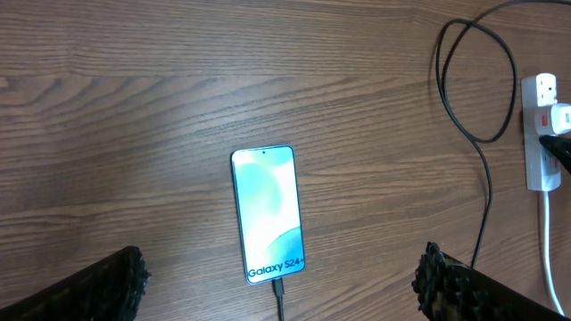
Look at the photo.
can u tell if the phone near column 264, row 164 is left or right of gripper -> left
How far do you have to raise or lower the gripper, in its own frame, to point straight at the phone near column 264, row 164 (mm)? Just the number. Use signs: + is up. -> -80
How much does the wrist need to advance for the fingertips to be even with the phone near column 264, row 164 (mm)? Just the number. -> 231
